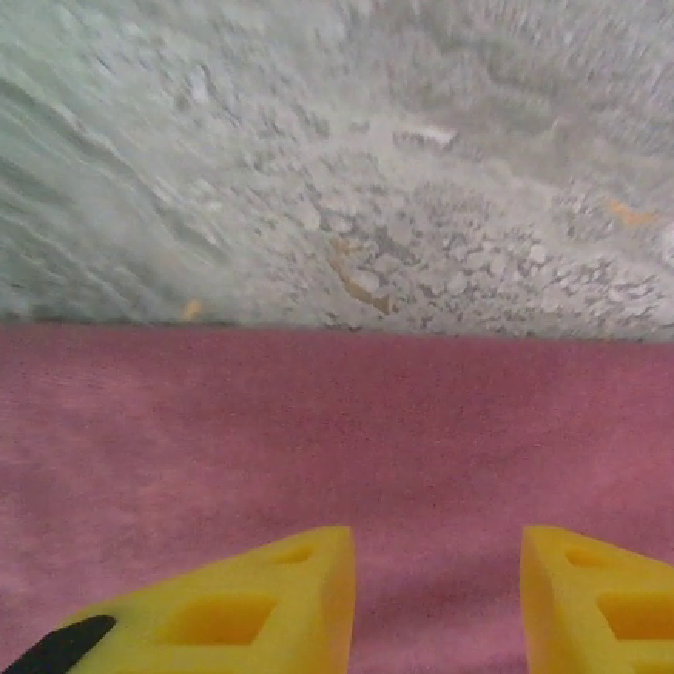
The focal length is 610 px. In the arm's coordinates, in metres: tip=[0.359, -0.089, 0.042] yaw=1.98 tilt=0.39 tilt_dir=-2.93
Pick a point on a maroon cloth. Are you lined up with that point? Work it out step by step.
Maroon cloth: at (104, 461)
Where the gripper would land: (428, 515)
Error right in the image ≈ -0.059 m
Error up in the image ≈ 0.012 m
Image right, in the arm's axes = (cos(yaw), sin(yaw)) = (cos(1.98), sin(1.98)) = (-0.398, 0.917)
Image up, in the arm's axes = (-sin(yaw), cos(yaw)) = (-0.917, -0.398)
Move = error right × image right + error up × image up = -0.059 × (-0.398, 0.917) + 0.012 × (-0.917, -0.398) = (0.012, -0.059) m
Goal = tip + move = (0.359, -0.089) + (0.012, -0.059) = (0.371, -0.148) m
Length of the move = √(0.012² + (-0.059)²) = 0.060 m
Lined up (within 0.02 m)? 0.060 ≥ 0.02, so no
